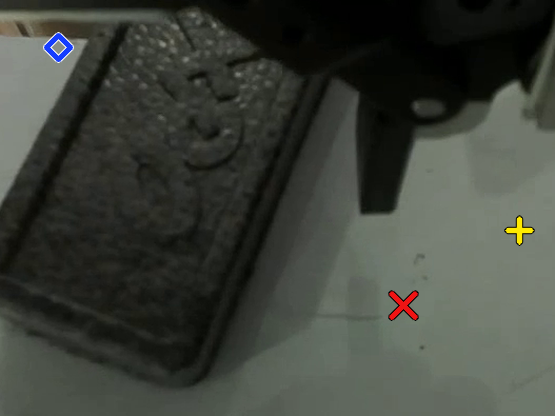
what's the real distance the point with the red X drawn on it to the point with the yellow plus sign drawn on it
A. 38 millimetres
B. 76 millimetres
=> A.
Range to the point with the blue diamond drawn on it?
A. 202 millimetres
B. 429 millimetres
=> A.
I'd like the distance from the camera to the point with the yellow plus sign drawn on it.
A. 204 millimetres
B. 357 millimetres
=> A.
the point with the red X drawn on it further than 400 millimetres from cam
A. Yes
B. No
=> B.
